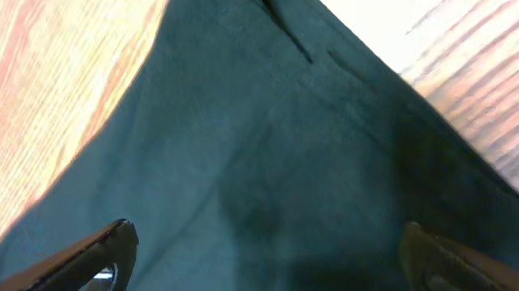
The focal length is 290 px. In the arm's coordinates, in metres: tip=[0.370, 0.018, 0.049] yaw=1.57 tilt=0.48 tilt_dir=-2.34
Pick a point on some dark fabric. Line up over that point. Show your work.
Dark fabric: at (269, 155)
Spot straight below the gripper: (307, 187)
Gap right in the picture ≈ -0.022 m
Gap up in the picture ≈ 0.016 m
Picture right, in the arm's axes = (cos(yaw), sin(yaw)) = (cos(1.57), sin(1.57)) = (0.001, 1.000)
Picture up, in the arm's axes = (-sin(yaw), cos(yaw)) = (-1.000, 0.001)
Move = gap right × picture right + gap up × picture up = -0.022 × (0.001, 1.000) + 0.016 × (-1.000, 0.001) = (-0.016, -0.022) m
New position = tip + move = (0.370, 0.018) + (-0.016, -0.022) = (0.354, -0.004) m
Length of the move = √((-0.016)² + (-0.022)²) = 0.027 m
Already lined up (within 0.02 m)? 0.027 ≥ 0.02, so no
